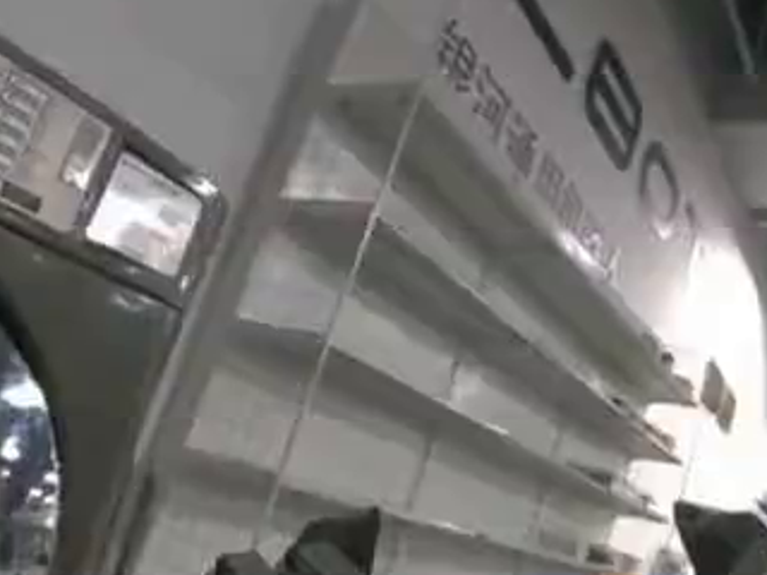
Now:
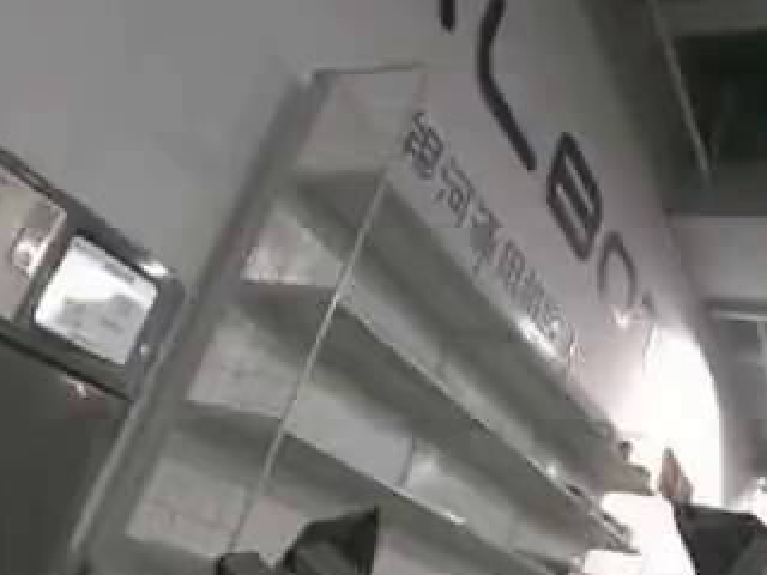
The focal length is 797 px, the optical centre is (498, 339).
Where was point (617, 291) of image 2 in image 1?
[658, 201]
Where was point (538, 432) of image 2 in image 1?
[579, 346]
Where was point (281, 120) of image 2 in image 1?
[313, 35]
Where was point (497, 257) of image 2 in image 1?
[535, 170]
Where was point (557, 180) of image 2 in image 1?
[595, 89]
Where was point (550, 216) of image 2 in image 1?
[588, 126]
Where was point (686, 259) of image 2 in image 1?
[730, 167]
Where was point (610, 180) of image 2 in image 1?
[649, 87]
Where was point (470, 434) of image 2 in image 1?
[513, 348]
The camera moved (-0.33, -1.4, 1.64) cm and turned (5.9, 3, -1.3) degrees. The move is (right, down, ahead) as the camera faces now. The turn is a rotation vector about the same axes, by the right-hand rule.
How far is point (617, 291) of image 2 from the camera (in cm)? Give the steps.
In image 1: (658, 201)
Lens distortion: small
Corrected for the turn = (658, 201) rotated by (-5.9, -3, 1.3) degrees = (615, 288)
Parallax in y = 288 - 291 = -3 px, too small to triangulate
Estimated depth ≈ 466.4 cm
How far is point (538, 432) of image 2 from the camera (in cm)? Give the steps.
In image 1: (579, 346)
Lens distortion: small
Corrected for the turn = (579, 346) rotated by (-5.9, -3, 1.3) degrees = (536, 430)
Parallax in x = 536 - 538 = -2 px, too small to triangulate
Estimated depth ≈ 411.1 cm
